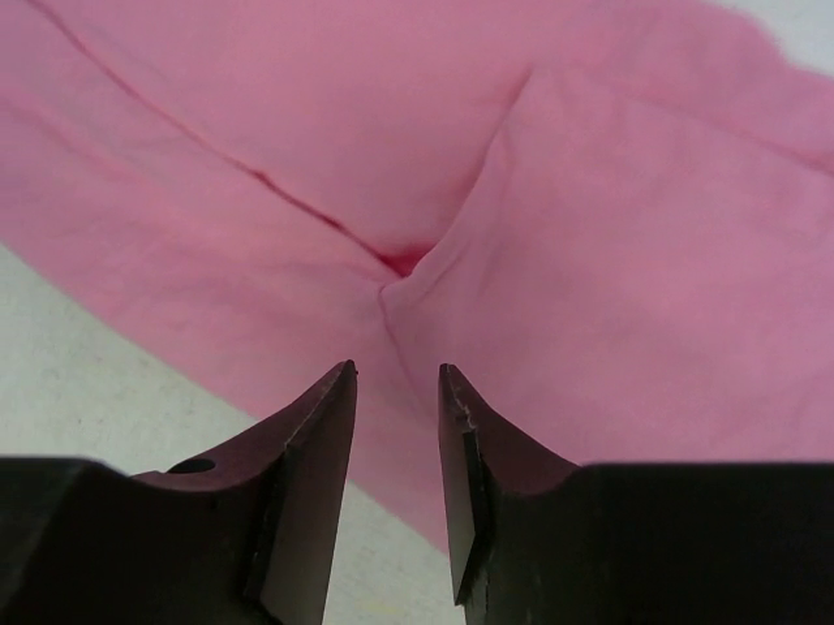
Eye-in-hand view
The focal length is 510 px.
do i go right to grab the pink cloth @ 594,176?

yep

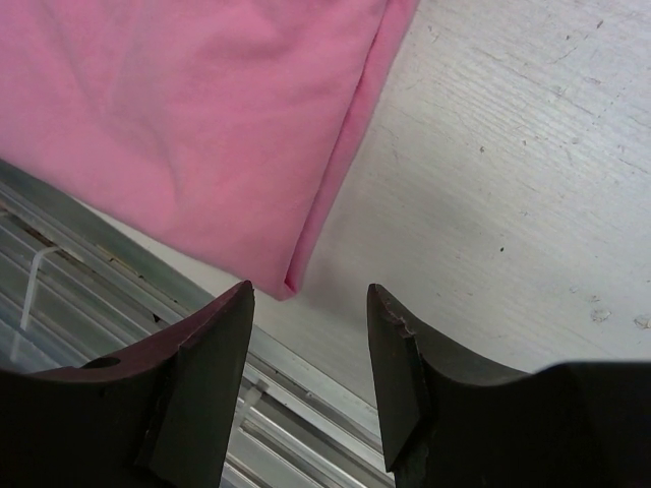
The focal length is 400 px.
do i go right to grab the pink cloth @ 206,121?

nope

